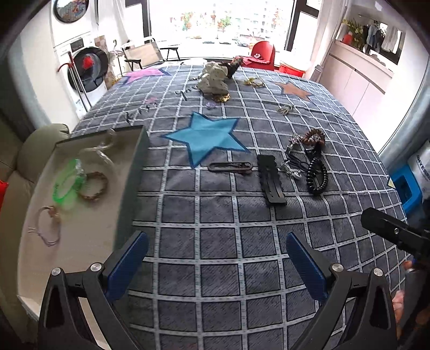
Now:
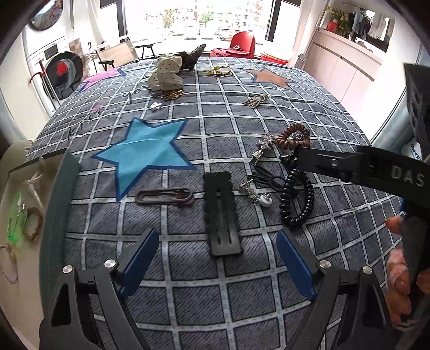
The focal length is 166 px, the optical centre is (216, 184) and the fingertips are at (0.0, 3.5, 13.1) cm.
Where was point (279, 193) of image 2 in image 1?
[305, 172]
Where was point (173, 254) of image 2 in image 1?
[241, 204]
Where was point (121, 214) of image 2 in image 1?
[197, 177]
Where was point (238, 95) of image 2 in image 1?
[272, 104]
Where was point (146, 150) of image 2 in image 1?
[211, 136]
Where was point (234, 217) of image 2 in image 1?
[279, 183]
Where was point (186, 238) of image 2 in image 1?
[249, 194]
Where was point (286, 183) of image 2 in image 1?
[309, 167]
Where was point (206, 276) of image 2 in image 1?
[263, 219]
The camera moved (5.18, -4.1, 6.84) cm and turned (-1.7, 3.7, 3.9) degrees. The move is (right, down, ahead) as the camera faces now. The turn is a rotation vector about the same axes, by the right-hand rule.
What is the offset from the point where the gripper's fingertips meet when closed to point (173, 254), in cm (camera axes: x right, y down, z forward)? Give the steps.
In image 1: (241, 204)
Lens distortion: too large to triangulate
Depth ≈ 12.2 cm
Right of the camera ≈ -3.5 cm
Down from the camera ≈ 5.7 cm
From the fingertips = (right, down, depth) - fingertips = (-3.5, 5.7, 12.2) - (0.0, 3.5, 13.1) = (-3.5, 2.2, -0.9) cm
Would closing now pinch that exact spot? no
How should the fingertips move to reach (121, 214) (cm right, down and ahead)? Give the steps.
In image 1: (197, 177)
Lens distortion: too large to triangulate
Depth ≈ 13.6 cm
Right of the camera ≈ -9.0 cm
Down from the camera ≈ 2.8 cm
From the fingertips = (right, down, depth) - fingertips = (-9.0, 2.8, 13.6) - (0.0, 3.5, 13.1) = (-9.0, -0.7, 0.5) cm
Would closing now pinch that exact spot? no
